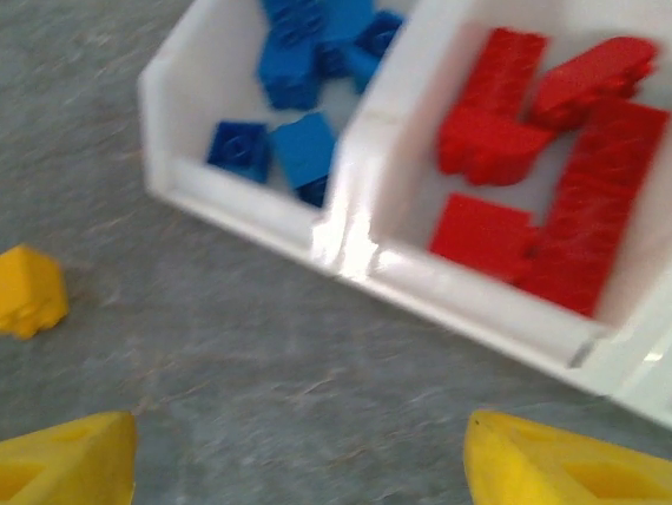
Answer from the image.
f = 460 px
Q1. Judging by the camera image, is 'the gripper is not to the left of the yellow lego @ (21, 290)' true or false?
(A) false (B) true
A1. B

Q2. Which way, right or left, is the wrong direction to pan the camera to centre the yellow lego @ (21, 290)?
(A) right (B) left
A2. A

